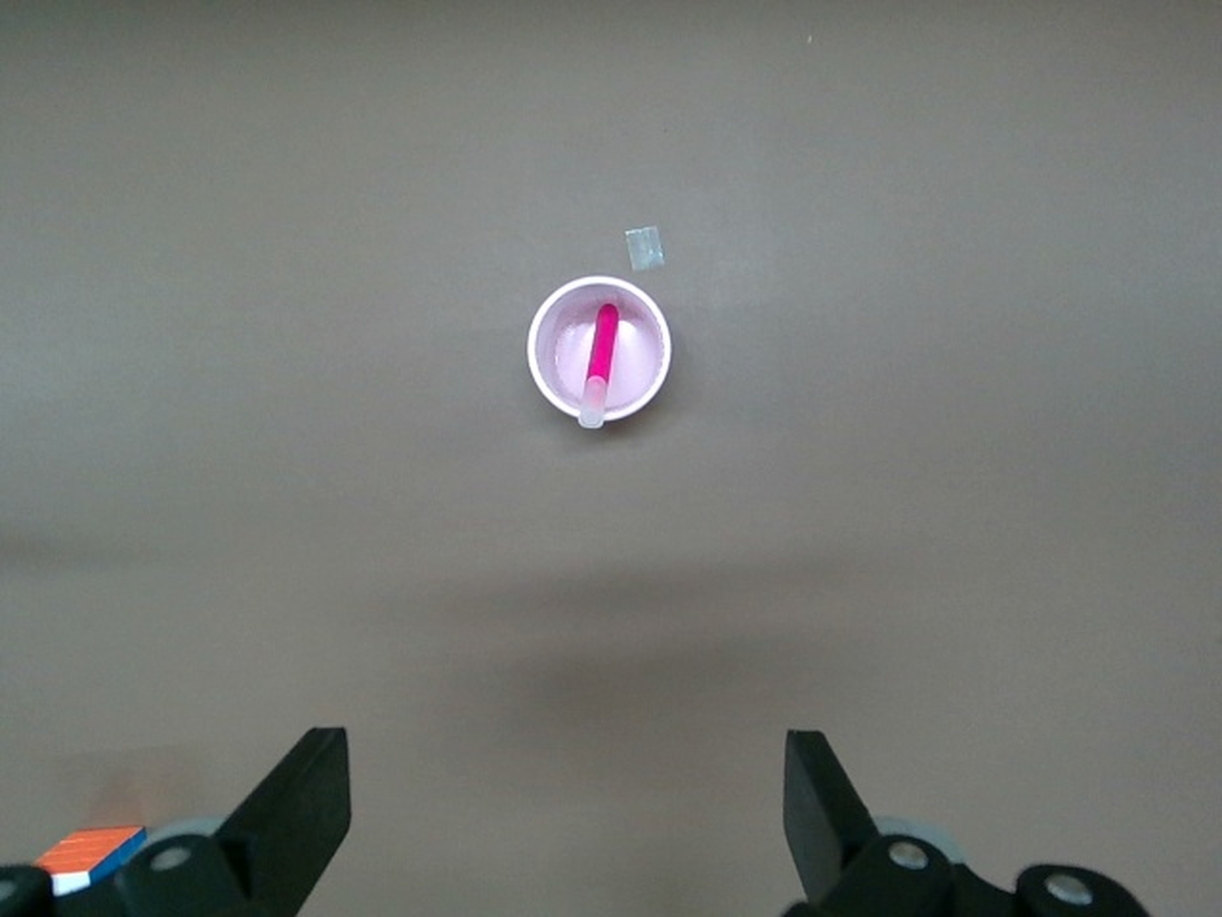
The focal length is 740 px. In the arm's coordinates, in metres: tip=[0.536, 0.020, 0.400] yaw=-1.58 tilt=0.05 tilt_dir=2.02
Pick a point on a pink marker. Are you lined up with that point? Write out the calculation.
Pink marker: at (608, 316)
Spot straight below the gripper: (628, 488)
Error right in the picture: about -0.011 m
Error up in the picture: about 0.128 m
Picture right, in the arm's axes = (cos(yaw), sin(yaw)) = (cos(-1.58), sin(-1.58)) = (-0.009, -1.000)
Picture up, in the arm's axes = (-sin(yaw), cos(yaw)) = (1.000, -0.009)
Move = error right * picture right + error up * picture up = -0.011 * (-0.009, -1.000) + 0.128 * (1.000, -0.009) = (0.128, 0.010) m
Target = tip + move = (0.536, 0.020) + (0.128, 0.010) = (0.664, 0.030) m
Distance to move = sqrt(0.128^2 + 0.010^2) = 0.128 m
Lined up (within 0.02 m)? 0.128 >= 0.02, so no
